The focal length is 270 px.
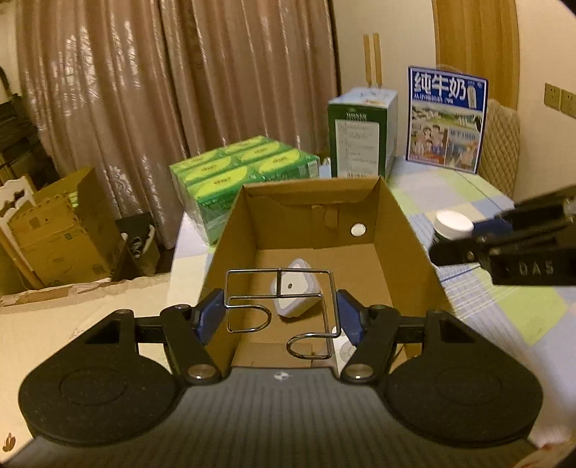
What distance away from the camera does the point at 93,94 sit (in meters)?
1.067

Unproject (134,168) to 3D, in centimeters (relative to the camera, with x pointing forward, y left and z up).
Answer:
(141.9, 89.1, 36.5)

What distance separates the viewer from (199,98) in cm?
124.4

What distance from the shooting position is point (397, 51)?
29.34 inches

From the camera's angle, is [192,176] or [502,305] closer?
[502,305]

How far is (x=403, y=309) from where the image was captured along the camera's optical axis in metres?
0.299

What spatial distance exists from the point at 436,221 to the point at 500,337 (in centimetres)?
25.9

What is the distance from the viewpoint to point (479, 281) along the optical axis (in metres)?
0.342

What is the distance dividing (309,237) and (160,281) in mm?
592

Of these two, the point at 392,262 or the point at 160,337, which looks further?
the point at 392,262

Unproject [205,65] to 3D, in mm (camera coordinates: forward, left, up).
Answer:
(1137, 386, 824)

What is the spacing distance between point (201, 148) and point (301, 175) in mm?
993

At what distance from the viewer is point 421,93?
1.896 ft

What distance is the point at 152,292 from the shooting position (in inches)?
30.16

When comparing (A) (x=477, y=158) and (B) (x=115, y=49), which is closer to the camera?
(A) (x=477, y=158)

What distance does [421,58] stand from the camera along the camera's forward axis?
2.117 feet

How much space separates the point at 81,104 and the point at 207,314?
163.8cm

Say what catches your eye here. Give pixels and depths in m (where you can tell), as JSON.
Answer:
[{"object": "box", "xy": [407, 230], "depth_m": 0.282}, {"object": "wire rack", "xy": [278, 284]}]
